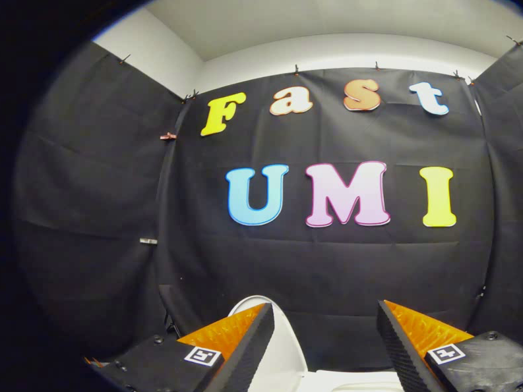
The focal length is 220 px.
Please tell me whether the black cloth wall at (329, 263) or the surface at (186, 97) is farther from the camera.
My answer is the surface at (186, 97).

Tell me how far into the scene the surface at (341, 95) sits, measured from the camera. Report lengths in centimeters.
Roughly 103.3cm from the viewpoint.

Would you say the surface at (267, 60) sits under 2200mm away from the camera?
Yes

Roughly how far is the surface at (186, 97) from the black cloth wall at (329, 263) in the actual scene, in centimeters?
Around 196.1cm, point to point.

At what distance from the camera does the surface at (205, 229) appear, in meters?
Looks like 1.136m.

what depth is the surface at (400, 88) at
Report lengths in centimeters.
90.1cm, roughly.

